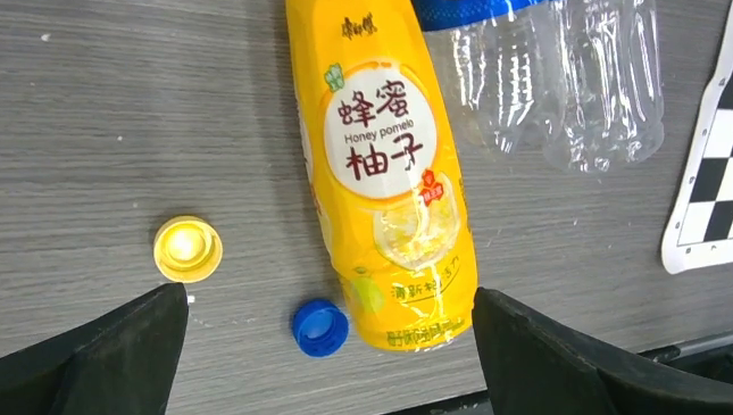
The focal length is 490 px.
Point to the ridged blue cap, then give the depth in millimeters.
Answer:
(321,326), 276 millimeters

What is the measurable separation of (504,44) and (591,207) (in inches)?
7.08

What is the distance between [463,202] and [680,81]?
0.241 meters

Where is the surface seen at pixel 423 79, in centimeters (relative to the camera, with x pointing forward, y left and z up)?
(21.0, -2.3, 5.3)

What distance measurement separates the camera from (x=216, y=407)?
10.36 inches

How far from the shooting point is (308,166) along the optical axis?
0.224 metres

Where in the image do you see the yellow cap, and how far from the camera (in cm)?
(186, 248), 22.7 cm

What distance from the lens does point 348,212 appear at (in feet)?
0.711

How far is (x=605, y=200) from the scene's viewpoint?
0.366 m

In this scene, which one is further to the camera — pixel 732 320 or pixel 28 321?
pixel 732 320

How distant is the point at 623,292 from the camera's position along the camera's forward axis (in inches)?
16.14

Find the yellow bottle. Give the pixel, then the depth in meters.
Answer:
(383, 154), 0.205 meters

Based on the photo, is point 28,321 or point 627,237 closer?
point 28,321

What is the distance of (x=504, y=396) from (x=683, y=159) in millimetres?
356

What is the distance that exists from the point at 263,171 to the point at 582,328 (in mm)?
298

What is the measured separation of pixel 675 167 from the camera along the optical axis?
0.395m

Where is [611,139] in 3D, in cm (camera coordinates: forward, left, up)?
(27.9, -13.4, 3.7)

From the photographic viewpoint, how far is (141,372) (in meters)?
0.110

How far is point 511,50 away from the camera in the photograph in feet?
0.769

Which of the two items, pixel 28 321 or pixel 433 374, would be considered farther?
pixel 433 374
